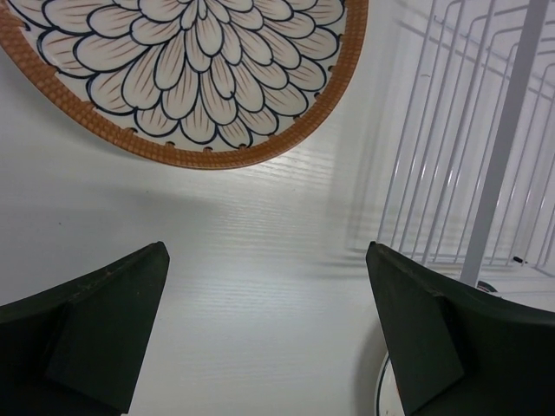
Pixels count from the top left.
Between pixel x=53, y=279 and pixel x=97, y=298, the one closer to the camera is pixel x=97, y=298.
Between pixel x=67, y=171 and pixel x=468, y=155, the one closer to the camera is pixel x=67, y=171.
Between pixel x=286, y=103 and pixel x=538, y=151, the one closer to the camera is pixel x=286, y=103.
The range from the camera to pixel x=75, y=207 is 19.7 cm.
